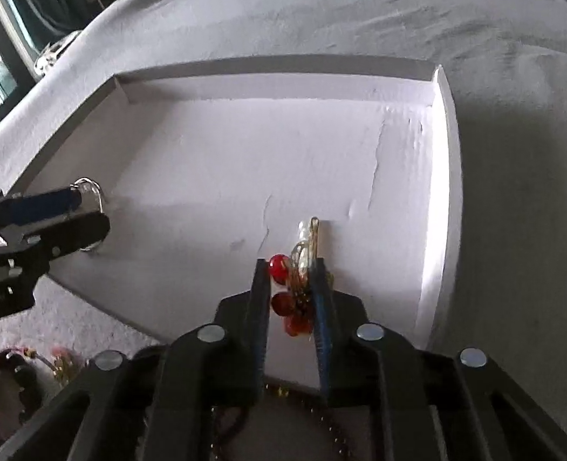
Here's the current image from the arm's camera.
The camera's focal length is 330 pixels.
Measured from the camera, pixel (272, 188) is 19 centimeters away.
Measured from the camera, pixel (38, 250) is 13 centimeters away.
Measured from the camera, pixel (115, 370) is 7 centimeters away.
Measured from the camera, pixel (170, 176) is 22 centimeters away.
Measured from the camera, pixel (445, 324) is 10 centimeters away.
